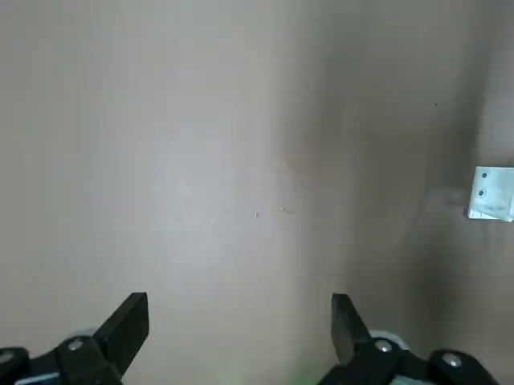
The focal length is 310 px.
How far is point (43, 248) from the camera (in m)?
0.605
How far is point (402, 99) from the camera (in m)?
0.551
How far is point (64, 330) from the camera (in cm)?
64.6
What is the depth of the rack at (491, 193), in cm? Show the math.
Real size ≈ 10.2 cm
Edge pixels: (488, 220), (490, 167)
Size in pixels = √((490 - 488)² + (220 - 167)²) = 53 px
Distance from the camera = focal length × real size / size in pixels = 310 × 10.2 / 53 = 59.7 cm
